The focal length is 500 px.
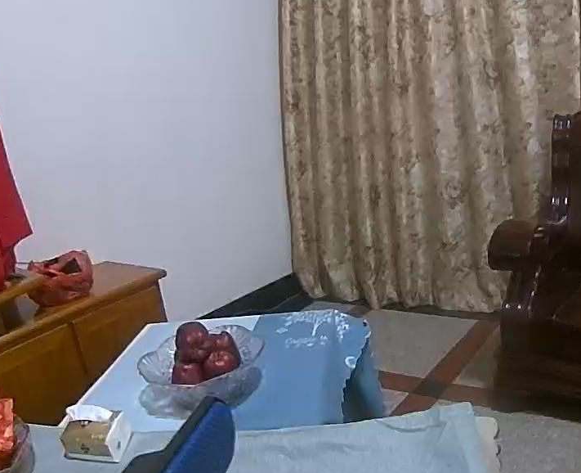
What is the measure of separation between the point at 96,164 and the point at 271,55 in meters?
1.321

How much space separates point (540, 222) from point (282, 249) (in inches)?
66.68

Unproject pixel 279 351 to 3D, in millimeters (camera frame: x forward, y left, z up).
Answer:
(1172, 31, -268)

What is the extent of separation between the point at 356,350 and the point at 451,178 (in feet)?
4.547

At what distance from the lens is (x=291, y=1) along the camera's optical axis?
109.79 inches

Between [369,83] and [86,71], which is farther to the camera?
[369,83]

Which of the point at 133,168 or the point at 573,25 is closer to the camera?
the point at 573,25

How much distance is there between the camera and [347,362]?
1.256 meters

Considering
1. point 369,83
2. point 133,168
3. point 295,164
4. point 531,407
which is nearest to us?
point 531,407

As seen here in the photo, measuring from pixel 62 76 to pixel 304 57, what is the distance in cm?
143.1

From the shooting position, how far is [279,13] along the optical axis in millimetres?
2858

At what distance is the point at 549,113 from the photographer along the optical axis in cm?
195.6

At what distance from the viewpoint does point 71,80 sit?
193.0 cm

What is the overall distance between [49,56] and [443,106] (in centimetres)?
184.9

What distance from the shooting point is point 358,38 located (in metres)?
2.511

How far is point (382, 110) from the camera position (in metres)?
2.525

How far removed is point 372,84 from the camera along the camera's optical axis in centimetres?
253.2

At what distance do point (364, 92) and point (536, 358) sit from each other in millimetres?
1670

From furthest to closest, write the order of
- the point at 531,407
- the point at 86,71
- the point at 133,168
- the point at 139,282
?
the point at 133,168 → the point at 86,71 → the point at 139,282 → the point at 531,407

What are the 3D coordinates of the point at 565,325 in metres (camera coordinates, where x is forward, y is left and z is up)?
(1.336, -0.818, -0.272)

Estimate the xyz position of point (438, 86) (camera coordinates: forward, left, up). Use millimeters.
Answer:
(2321, -699, 746)

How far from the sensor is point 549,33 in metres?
1.869

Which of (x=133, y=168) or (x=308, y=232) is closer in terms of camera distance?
(x=133, y=168)
